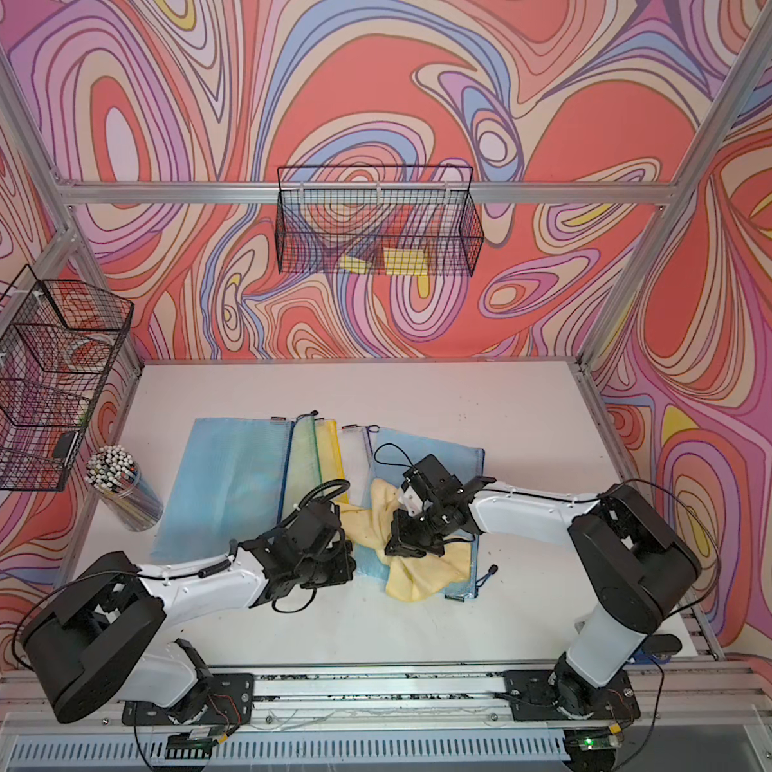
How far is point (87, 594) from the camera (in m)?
0.453
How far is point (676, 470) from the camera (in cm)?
94.7
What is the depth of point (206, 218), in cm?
97.5
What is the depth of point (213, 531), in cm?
94.0
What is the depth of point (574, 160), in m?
0.897
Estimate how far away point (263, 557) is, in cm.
63.6
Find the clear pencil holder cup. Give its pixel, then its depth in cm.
(113, 473), 80.9 cm
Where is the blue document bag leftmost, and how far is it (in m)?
(229, 478), 1.013 m
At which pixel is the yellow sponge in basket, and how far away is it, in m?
(406, 260), 0.932 m
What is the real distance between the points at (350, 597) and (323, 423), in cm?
39.4
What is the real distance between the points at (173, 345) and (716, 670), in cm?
130.3
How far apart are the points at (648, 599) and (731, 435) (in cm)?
51.6
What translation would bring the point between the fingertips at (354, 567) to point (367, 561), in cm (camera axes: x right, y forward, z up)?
2.4, 2.3, 0.2
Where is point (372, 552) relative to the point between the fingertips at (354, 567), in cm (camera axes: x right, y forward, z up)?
3.5, 3.3, 1.7
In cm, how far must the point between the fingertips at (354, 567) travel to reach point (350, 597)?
5.6
